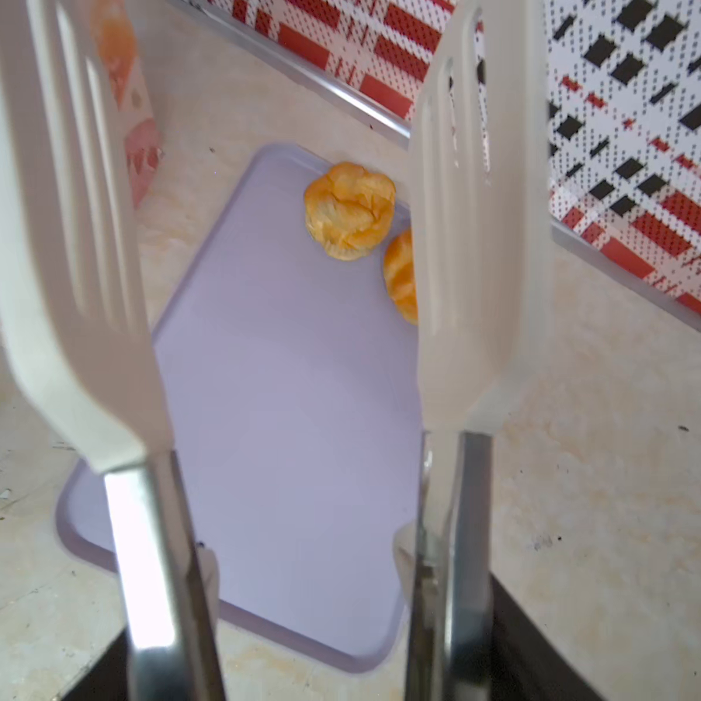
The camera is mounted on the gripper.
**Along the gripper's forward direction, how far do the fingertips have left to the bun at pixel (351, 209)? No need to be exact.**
0.30 m.

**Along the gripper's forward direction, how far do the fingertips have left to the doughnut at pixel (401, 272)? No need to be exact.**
0.29 m.

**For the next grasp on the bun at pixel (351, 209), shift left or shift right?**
Right.

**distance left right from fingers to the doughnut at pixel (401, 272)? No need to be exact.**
Right: 0.08 m.

